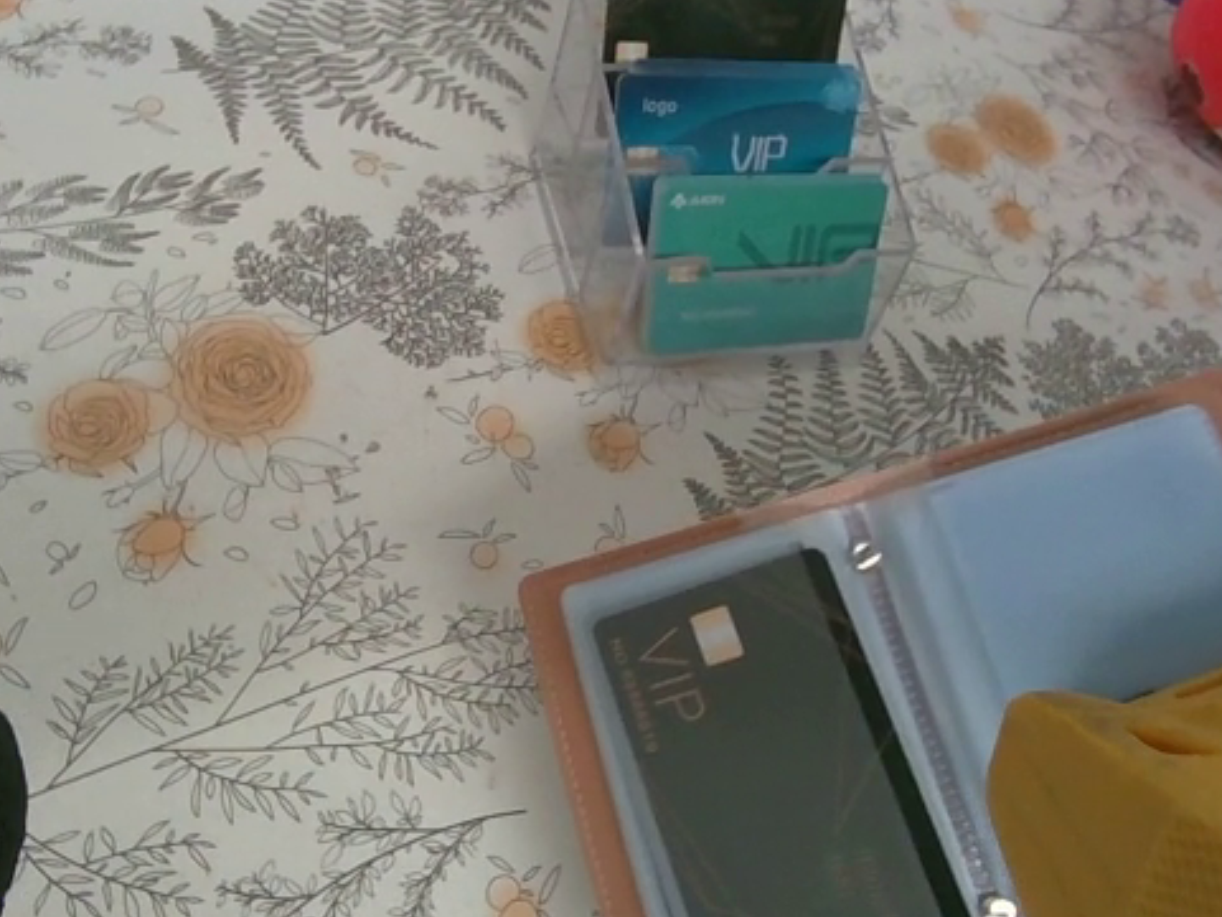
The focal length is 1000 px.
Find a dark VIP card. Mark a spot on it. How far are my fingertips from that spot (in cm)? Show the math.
Where the fingertips would meet: at (502, 751), depth ≈ 9.3 cm
Dark VIP card: at (788, 811), depth ≈ 20.2 cm
Ahead = object depth − fingertip depth = 20.2 − 9.3 = 10.9 cm
Right of the fingertips ≈ 6.0 cm
Down from the fingertips ≈ 5.3 cm
Total distance = √(ahead² + right² + down²) = √(10.9² + 6.0² + 5.3²) = 13.5 cm
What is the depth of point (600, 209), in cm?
31.1
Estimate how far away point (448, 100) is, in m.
0.367
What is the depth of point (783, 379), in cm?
34.7
